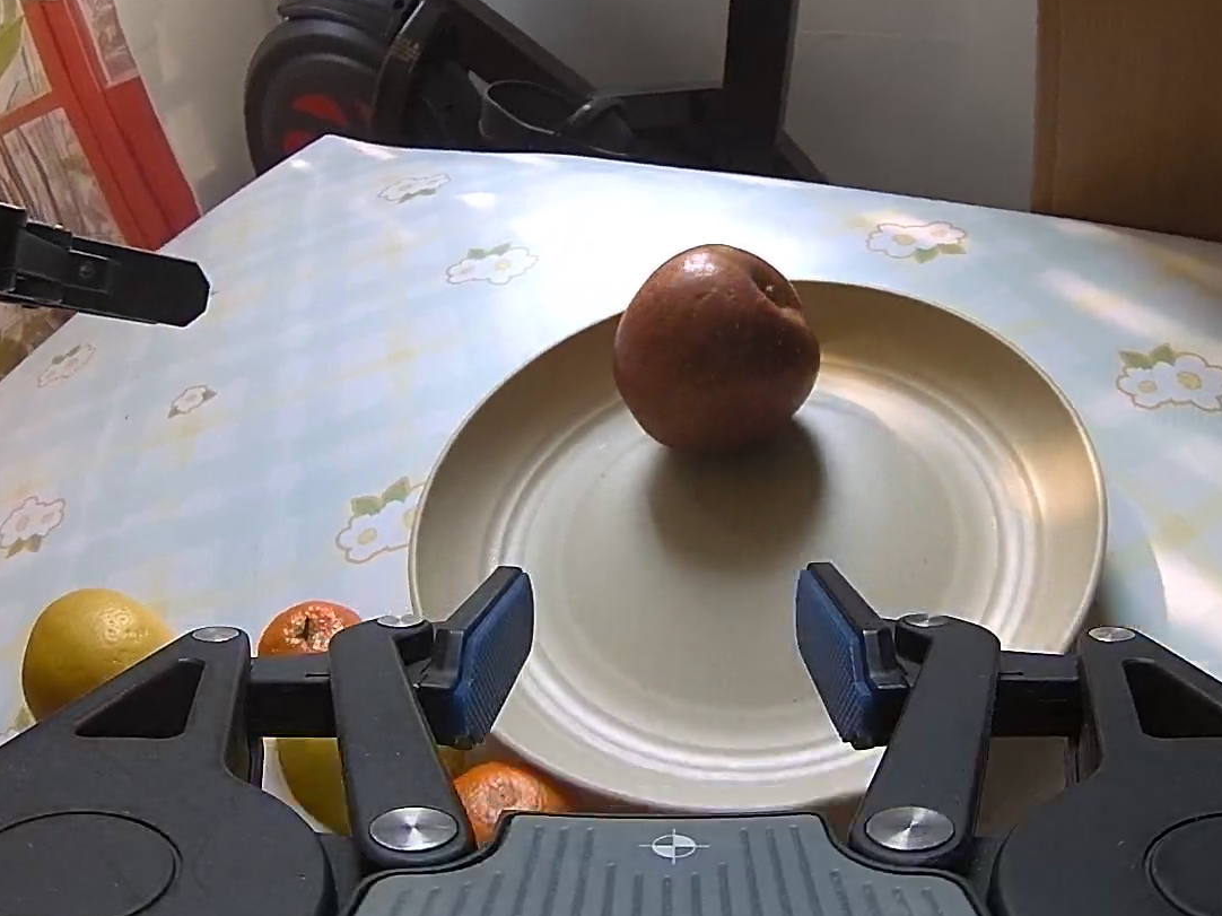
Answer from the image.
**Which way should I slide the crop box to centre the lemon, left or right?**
left

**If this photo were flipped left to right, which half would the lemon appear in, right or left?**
right

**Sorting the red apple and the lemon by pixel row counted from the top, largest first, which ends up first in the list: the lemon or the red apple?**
the lemon

